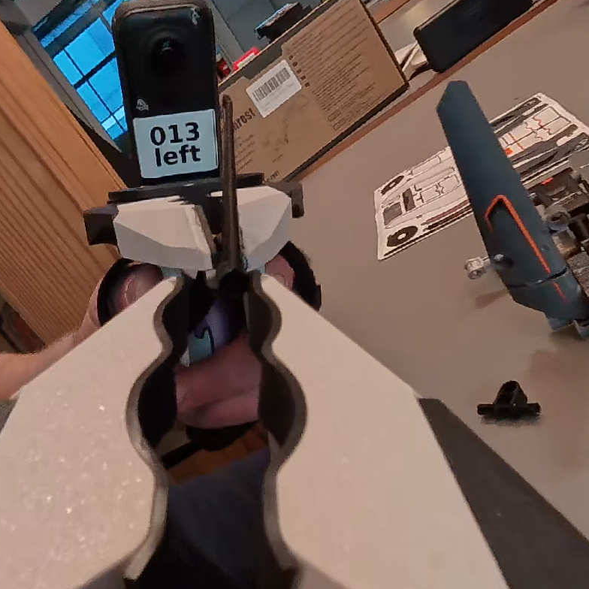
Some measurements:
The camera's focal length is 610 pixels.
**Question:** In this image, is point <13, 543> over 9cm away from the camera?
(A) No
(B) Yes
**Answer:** (A)

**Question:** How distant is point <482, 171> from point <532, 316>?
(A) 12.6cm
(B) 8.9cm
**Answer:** (B)

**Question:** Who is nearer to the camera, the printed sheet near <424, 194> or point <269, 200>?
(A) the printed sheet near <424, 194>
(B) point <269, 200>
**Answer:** (B)

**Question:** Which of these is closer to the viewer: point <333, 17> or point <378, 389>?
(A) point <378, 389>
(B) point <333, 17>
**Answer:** (A)

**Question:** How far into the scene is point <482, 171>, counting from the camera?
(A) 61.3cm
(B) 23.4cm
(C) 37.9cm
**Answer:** (B)

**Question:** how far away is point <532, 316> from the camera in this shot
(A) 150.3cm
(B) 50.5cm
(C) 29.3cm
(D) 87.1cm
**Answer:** (C)

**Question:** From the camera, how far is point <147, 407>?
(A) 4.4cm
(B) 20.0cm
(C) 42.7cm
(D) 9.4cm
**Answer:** (D)

